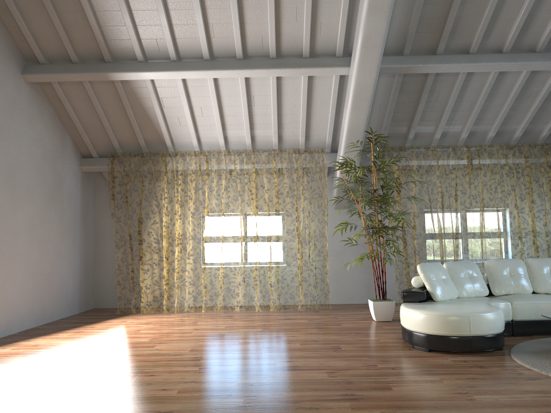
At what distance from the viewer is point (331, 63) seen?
240 inches

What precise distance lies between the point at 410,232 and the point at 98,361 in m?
10.1

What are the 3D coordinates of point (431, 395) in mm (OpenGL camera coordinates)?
(1016, -1229, -3100)

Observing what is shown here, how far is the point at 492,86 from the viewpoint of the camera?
22.0ft

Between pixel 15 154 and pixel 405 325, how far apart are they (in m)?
5.02

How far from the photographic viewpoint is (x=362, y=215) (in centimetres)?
662

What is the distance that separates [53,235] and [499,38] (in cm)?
658

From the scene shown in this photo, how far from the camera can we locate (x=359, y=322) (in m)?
6.15

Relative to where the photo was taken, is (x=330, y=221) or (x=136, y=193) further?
(x=136, y=193)

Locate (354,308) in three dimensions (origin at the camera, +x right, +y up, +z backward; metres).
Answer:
(1.25, -1.62, -7.56)

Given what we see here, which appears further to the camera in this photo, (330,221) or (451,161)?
(451,161)

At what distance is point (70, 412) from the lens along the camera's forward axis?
2.90m

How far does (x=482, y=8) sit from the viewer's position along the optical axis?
564 centimetres

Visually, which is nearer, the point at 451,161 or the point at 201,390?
the point at 201,390

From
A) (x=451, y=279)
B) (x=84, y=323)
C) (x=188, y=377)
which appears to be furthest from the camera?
(x=84, y=323)

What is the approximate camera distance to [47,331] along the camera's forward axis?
19.5ft

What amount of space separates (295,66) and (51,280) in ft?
14.8

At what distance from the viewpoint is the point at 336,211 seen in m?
8.41

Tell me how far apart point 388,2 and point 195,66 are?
2.52 meters

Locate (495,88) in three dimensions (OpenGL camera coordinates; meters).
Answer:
(3.11, 1.66, -6.75)

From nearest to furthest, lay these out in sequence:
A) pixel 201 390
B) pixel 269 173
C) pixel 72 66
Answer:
pixel 201 390
pixel 72 66
pixel 269 173

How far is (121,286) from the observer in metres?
16.6

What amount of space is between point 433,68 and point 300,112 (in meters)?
1.98
